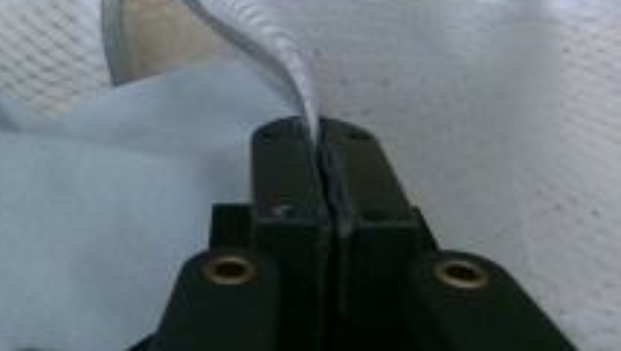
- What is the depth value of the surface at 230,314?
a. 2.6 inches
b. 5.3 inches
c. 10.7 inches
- a
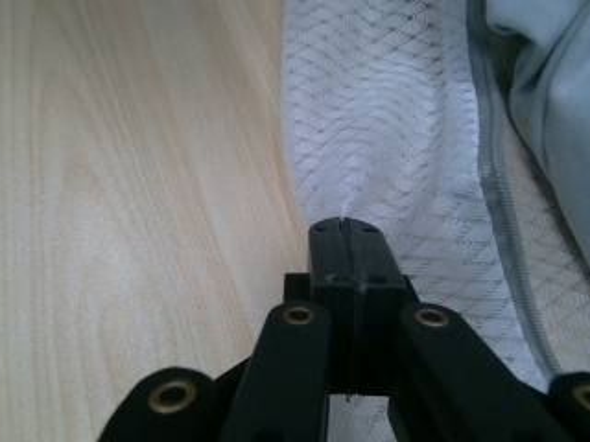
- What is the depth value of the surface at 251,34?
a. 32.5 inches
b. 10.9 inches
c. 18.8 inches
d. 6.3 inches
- d
